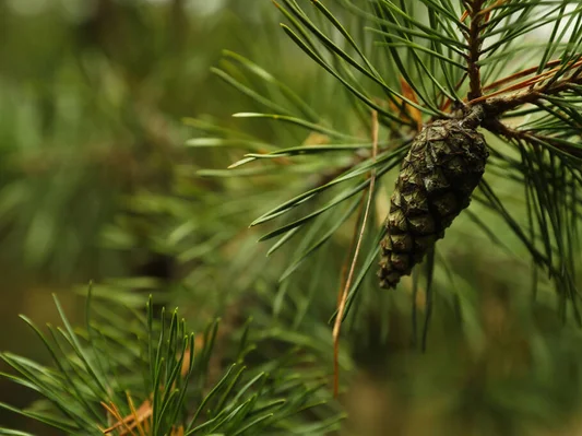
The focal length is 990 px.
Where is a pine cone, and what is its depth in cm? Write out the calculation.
Position in the image: (430, 195)
Endpoints: (382, 286), (465, 127)
Apparent size = sqrt((465 - 382)**2 + (286 - 127)**2) = 179 px
True size ~ 5.0 cm
Depth = focal length * true size / apparent size = 990 * 5.0 / 179 = 27.7 cm
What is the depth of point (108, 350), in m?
0.344
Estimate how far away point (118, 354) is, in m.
0.347
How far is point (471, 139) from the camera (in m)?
0.271
